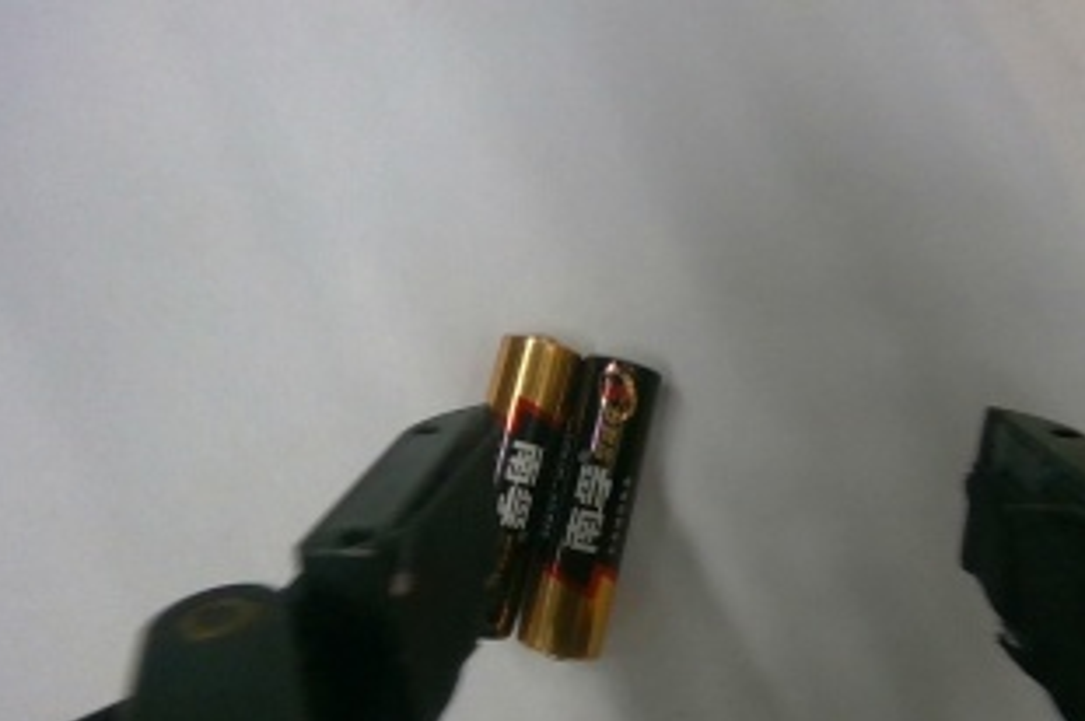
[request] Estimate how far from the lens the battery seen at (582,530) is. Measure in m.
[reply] 0.12
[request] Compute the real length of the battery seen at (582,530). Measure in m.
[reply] 0.05
